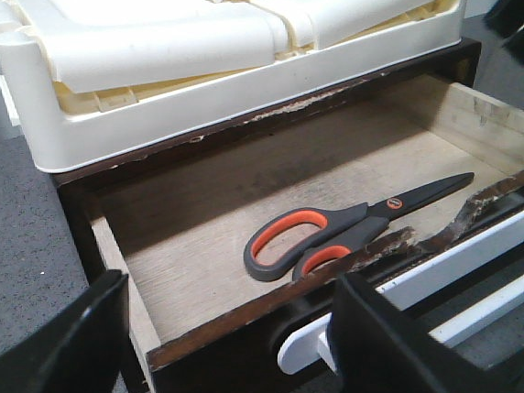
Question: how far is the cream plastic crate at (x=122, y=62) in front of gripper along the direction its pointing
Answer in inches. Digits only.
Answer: 5.8

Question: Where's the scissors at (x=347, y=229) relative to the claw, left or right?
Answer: right

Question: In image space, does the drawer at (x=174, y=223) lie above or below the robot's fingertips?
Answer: above

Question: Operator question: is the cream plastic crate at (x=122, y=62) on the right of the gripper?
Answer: no

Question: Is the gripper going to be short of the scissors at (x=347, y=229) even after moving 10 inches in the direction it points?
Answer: no

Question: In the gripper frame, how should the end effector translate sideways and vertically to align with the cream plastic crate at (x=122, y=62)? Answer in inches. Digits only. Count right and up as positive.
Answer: (-2.2, 1.7)

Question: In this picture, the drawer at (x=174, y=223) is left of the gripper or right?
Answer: left

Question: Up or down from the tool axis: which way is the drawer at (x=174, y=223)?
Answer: down

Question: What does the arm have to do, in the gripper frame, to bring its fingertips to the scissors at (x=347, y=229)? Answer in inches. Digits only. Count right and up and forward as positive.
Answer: (3.3, -2.9, 7.1)

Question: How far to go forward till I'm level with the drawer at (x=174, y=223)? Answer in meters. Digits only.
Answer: 0.204

